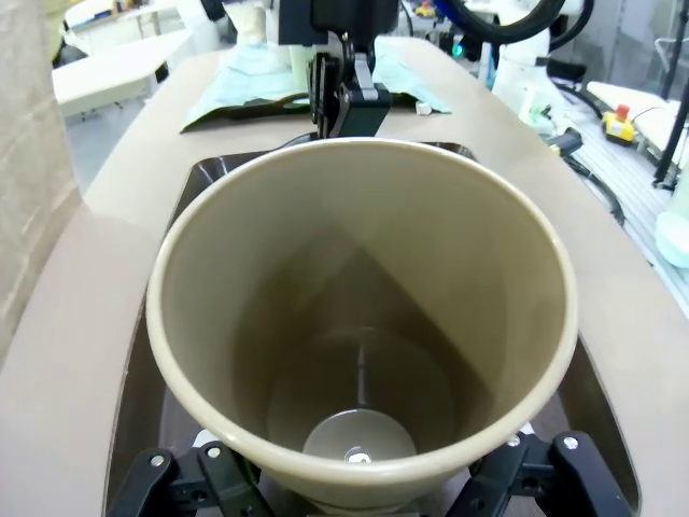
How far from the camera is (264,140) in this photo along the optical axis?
457mm

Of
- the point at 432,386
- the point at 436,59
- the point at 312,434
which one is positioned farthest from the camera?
the point at 436,59

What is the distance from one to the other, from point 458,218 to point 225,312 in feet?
0.23

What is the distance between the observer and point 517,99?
77.7 centimetres

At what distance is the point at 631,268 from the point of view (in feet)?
0.98

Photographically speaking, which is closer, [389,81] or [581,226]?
[581,226]

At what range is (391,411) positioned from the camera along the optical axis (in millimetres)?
171

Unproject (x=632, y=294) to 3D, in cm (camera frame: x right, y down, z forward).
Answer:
(25.4, 2.6, 27.8)

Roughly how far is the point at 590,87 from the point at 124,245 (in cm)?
125.4

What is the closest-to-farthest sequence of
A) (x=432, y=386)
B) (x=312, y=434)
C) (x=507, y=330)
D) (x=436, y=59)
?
1. (x=507, y=330)
2. (x=432, y=386)
3. (x=312, y=434)
4. (x=436, y=59)

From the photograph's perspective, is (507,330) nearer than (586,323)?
Yes

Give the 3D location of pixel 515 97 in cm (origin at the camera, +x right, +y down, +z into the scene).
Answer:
(39.0, -38.1, 77.6)

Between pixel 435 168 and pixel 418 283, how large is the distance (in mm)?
43

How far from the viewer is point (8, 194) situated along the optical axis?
257 mm

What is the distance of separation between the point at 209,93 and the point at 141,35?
3575 mm

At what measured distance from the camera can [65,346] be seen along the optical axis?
9.72 inches

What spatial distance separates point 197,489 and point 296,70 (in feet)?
1.86

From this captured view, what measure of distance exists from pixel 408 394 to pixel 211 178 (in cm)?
30.5

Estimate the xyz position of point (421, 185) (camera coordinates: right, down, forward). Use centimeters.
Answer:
(2.1, -2.1, 10.3)

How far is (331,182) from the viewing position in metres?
0.11

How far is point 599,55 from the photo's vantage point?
281.9 cm

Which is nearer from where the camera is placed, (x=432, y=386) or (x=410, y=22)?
(x=432, y=386)

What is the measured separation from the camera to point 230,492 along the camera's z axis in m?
0.08
